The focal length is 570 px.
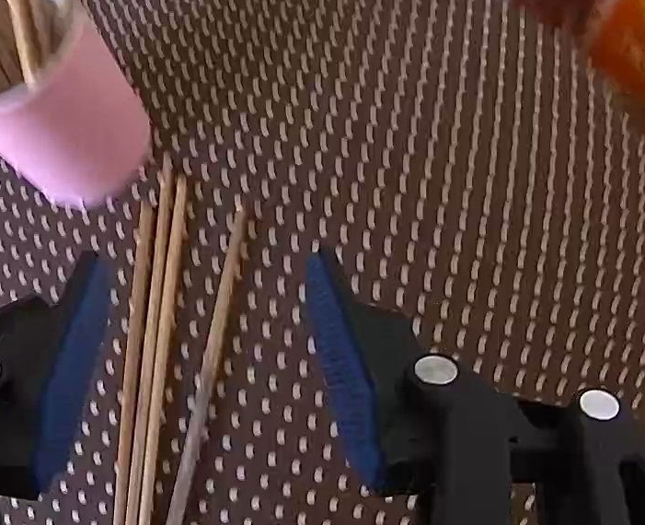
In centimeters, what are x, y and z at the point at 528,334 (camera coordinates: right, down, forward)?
(10.8, 4.2, 28.4)

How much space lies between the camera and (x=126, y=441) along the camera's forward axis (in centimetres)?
26.6

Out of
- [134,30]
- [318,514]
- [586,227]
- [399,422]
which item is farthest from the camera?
[134,30]

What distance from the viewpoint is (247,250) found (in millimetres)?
298

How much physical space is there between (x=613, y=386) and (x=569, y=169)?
12.4cm

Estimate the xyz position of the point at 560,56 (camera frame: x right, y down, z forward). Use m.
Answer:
(0.156, -0.119, 0.323)

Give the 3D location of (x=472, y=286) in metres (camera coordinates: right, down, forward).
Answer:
(0.078, 0.015, 0.290)

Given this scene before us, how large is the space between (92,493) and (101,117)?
7.65 inches

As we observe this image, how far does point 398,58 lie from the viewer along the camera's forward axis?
0.327 m

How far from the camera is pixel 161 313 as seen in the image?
28.5cm

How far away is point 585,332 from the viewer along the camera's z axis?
0.923 ft

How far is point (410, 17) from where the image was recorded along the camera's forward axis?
334 millimetres

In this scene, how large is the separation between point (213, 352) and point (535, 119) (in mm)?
221

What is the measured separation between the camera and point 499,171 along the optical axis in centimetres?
30.6

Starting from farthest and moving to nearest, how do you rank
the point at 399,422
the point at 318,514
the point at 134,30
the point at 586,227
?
the point at 134,30
the point at 586,227
the point at 318,514
the point at 399,422

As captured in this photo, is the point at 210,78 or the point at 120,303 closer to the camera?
the point at 120,303

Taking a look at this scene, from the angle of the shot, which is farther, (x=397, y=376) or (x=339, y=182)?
(x=339, y=182)

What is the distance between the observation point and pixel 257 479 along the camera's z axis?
0.873ft

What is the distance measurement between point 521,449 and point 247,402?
212 millimetres

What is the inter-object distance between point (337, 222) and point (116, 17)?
0.211m

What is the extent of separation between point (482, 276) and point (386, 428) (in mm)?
223

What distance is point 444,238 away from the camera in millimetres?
297
